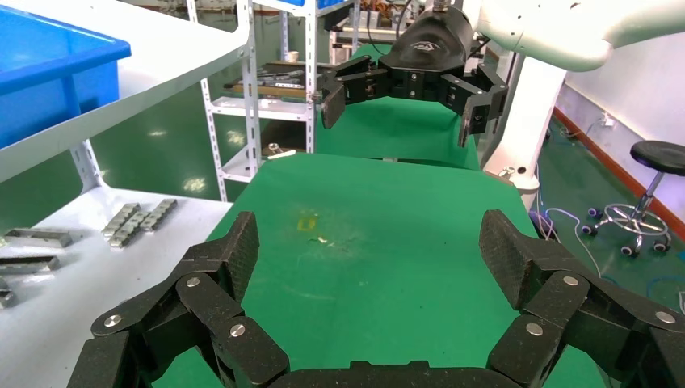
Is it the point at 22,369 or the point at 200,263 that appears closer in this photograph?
the point at 200,263

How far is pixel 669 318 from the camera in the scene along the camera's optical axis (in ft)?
0.296

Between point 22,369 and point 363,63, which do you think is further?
point 22,369

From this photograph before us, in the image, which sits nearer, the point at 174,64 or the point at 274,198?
the point at 174,64

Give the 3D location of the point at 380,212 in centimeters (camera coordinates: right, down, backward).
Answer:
(7.3, 2.7, -68.3)

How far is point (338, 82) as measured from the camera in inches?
11.60

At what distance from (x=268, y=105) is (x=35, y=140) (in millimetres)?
1183

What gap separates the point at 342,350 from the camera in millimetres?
435

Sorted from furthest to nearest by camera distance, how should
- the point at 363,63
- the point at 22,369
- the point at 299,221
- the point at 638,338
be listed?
the point at 299,221 > the point at 22,369 > the point at 363,63 > the point at 638,338

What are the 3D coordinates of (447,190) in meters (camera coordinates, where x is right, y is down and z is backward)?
(0.226, -0.017, -0.765)

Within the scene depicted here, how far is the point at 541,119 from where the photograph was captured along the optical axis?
153.7 centimetres

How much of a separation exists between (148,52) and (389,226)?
1.583 feet

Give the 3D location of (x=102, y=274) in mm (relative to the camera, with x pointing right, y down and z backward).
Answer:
(-404, 128, -586)

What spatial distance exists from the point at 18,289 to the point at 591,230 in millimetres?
2394

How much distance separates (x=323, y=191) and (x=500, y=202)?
37.1 cm

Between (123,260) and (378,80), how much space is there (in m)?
0.564

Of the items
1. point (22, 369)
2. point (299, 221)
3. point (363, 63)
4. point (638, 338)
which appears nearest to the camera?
point (638, 338)

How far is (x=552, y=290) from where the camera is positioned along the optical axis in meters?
0.100

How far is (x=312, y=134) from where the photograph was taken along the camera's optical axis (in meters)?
1.377

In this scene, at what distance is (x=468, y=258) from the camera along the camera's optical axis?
58.9 cm

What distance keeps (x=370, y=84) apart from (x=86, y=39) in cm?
29.6

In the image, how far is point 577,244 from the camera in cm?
190.9

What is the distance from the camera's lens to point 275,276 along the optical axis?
53.0cm
